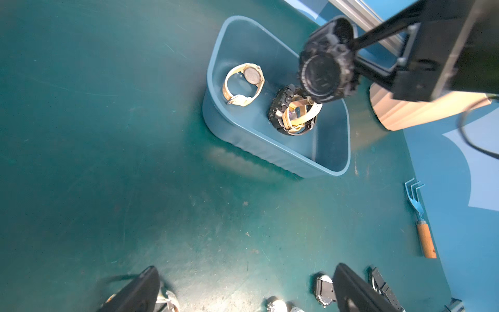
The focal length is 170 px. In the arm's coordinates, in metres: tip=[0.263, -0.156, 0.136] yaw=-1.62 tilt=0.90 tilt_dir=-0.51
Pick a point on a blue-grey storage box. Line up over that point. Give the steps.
Blue-grey storage box: pixel (314, 154)
Spot straight below the gripper: (192, 244)
Gap right in the image ≈ 0.211 m
Gap up in the image ≈ 0.138 m
Image right, in the arm's axes = (cos(yaw), sin(yaw)) = (cos(-1.62), sin(-1.62)) = (-0.049, -0.999)
Image up, in the arm's axes = (-sin(yaw), cos(yaw)) = (0.999, -0.049)
Move = gap right · image right + gap up · image up = 0.211 · (-0.049, -0.999) + 0.138 · (0.999, -0.049) = (0.128, -0.218) m
Goal = tip + move = (0.263, -0.156) + (0.128, -0.218) = (0.391, -0.374) m
Length of the move = √(0.128² + (-0.218)²) = 0.253 m
Already lined up (within 0.02 m)? 0.253 ≥ 0.02, so no
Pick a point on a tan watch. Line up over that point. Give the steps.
Tan watch: pixel (250, 69)
Spot straight below the gripper: (192, 244)
Gap right in the image ≈ 0.059 m
Gap up in the image ≈ 0.233 m
Image right, in the arm's axes = (cos(yaw), sin(yaw)) = (cos(-1.62), sin(-1.62)) = (-0.049, -0.999)
Image up, in the arm's axes = (-sin(yaw), cos(yaw)) = (0.999, -0.049)
Move = gap right · image right + gap up · image up = 0.059 · (-0.049, -0.999) + 0.233 · (0.999, -0.049) = (0.230, -0.070) m
Goal = tip + move = (0.263, -0.156) + (0.230, -0.070) = (0.493, -0.226) m
Length of the move = √(0.230² + (-0.070)²) = 0.240 m
Already lined up (within 0.02 m)? 0.240 ≥ 0.02, so no
